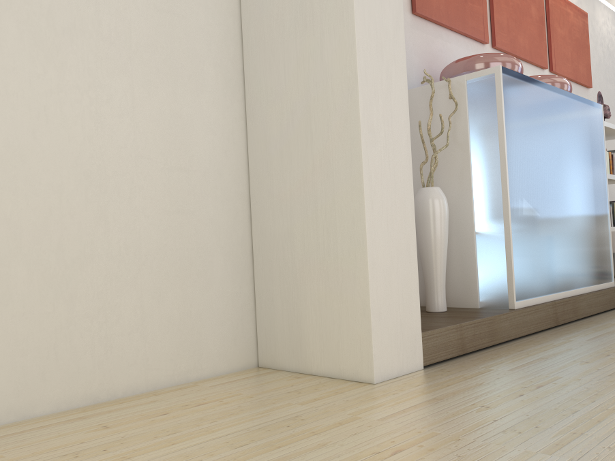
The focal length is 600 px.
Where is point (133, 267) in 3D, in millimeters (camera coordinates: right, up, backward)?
(-721, -156, -2507)

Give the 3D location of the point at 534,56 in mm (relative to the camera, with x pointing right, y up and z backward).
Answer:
(1999, 1533, -5351)

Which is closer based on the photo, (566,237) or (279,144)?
(279,144)

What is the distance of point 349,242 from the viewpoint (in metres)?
2.53

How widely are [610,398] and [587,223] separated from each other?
251cm

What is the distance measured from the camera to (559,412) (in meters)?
1.91

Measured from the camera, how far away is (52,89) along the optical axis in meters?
2.31

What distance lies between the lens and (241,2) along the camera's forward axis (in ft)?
9.85

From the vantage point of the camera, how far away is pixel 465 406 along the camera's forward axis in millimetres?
2037

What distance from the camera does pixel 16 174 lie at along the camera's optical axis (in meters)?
2.20

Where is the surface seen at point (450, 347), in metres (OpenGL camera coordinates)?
(0.68, -0.55, -2.86)

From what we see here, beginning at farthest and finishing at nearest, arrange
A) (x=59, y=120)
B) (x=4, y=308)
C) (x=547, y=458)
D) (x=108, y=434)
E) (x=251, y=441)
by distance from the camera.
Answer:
(x=59, y=120) > (x=4, y=308) > (x=108, y=434) > (x=251, y=441) > (x=547, y=458)

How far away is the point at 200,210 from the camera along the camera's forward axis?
2767 millimetres

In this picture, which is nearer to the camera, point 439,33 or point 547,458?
point 547,458

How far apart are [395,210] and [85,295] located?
4.33 feet

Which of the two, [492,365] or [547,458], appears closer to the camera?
[547,458]

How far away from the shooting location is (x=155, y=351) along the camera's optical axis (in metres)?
2.55

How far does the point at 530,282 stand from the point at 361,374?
158cm

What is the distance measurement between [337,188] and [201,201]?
2.13 ft

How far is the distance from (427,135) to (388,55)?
1241 mm

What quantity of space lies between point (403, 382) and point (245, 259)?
97 centimetres

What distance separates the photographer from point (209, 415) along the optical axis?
6.88 ft

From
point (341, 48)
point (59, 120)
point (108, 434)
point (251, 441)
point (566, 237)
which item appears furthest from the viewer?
point (566, 237)
